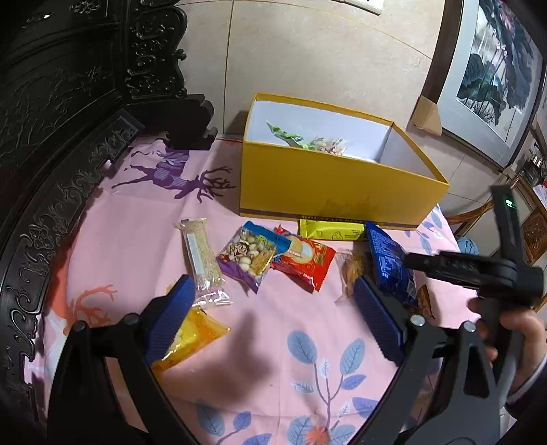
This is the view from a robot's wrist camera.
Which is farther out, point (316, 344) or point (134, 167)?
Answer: point (134, 167)
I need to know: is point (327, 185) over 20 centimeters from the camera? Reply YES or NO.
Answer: YES
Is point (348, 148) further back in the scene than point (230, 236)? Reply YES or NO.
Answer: YES
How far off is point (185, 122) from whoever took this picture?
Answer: 36.2 centimeters
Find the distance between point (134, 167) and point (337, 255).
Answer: 39.7 centimeters
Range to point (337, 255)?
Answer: 28.1 centimeters
